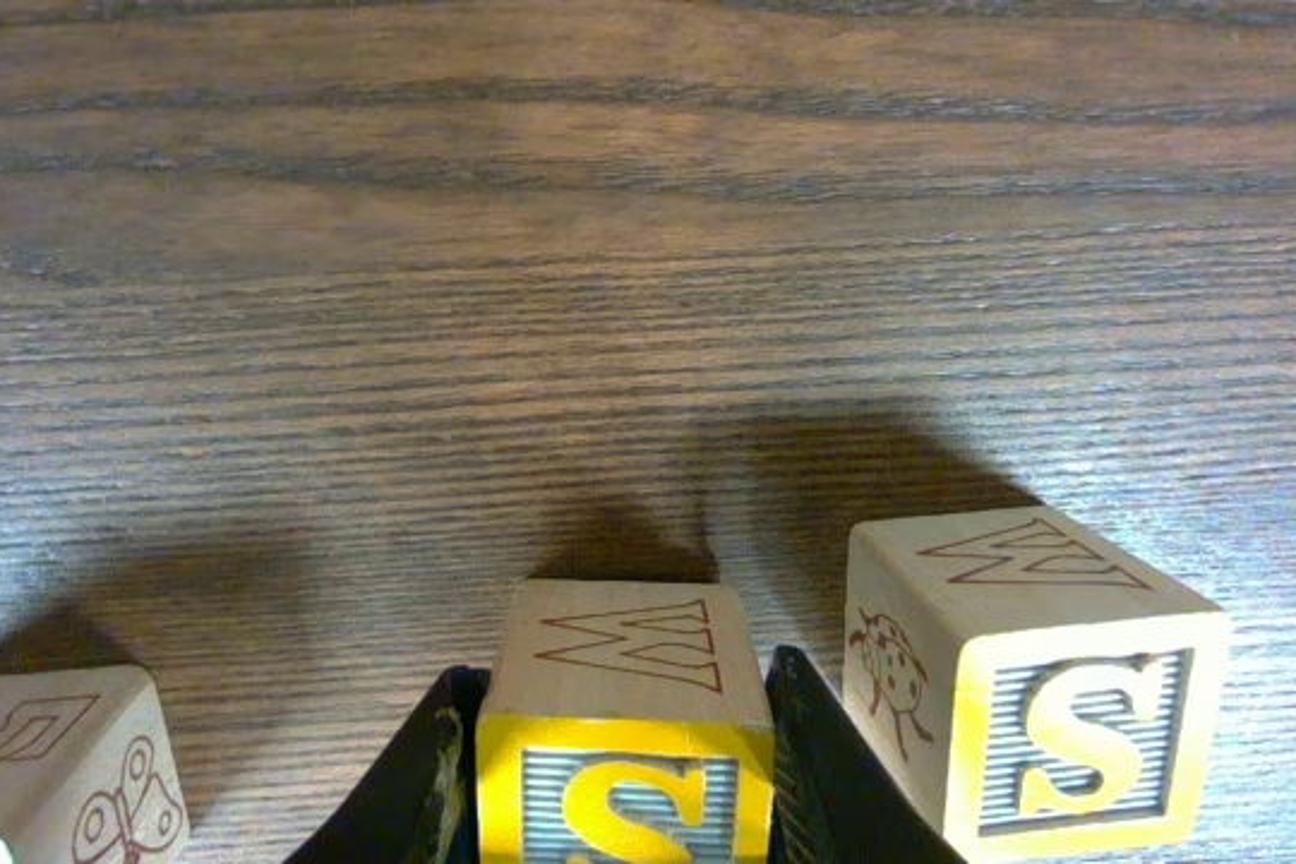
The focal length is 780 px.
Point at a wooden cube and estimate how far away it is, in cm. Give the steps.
Pixel: (622, 723)
Edges: (478, 722), (771, 722)
Size in the image = 771 - 478 = 293 px
Physical size ~ 2.9 cm
Depth = focal length * physical size / size in the image = 780 * 2.9 / 293 = 7.7 cm
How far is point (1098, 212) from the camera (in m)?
0.100
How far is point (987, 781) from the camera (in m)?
0.086
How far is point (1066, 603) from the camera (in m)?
0.085
